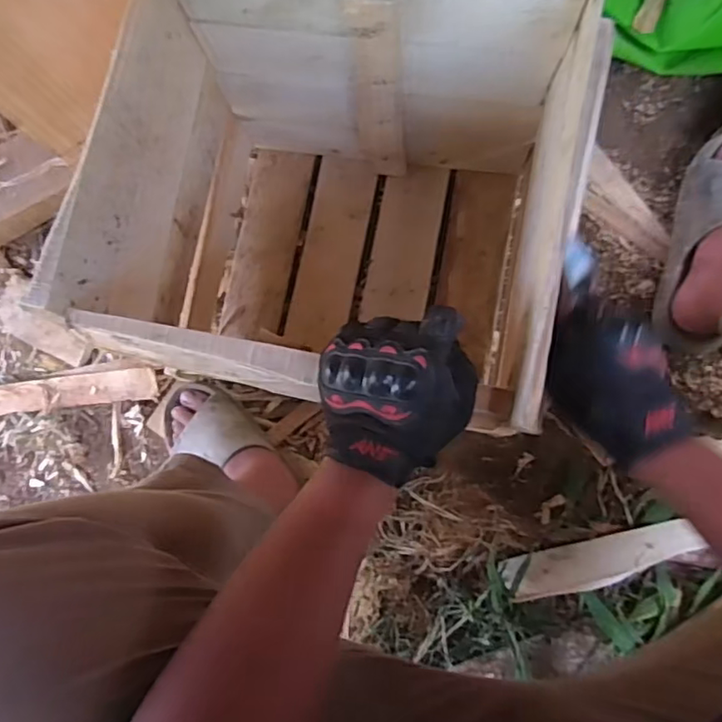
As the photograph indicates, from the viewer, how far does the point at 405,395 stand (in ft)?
1.372

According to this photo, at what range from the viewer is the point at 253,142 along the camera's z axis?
87.7 cm

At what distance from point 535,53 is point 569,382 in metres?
0.344

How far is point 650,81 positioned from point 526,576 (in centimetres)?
71.8

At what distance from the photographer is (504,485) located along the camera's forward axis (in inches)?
31.46

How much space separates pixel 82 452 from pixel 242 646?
2.125ft

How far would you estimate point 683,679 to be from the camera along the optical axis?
44.1cm

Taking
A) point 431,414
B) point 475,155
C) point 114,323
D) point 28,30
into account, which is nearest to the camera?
point 431,414

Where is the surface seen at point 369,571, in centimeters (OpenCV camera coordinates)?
(1.0, 26.0, 73.3)

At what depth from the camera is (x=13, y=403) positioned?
0.895 m

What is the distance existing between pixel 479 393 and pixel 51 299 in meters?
0.362

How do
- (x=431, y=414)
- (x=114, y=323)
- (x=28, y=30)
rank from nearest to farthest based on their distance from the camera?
1. (x=431, y=414)
2. (x=114, y=323)
3. (x=28, y=30)

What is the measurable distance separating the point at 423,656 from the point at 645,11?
2.965 ft

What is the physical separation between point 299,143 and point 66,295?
481 mm

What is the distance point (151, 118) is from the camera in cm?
59.6

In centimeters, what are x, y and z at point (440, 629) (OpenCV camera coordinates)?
(9.8, 33.4, 74.3)

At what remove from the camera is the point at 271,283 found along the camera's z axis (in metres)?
0.868

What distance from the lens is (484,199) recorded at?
842 mm

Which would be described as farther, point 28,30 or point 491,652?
point 491,652

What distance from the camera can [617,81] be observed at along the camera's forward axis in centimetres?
86.8

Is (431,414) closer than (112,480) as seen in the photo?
Yes

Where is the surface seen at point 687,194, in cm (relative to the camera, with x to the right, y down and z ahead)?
(43.8, -22.5, 80.9)

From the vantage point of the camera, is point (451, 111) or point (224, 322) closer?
point (451, 111)
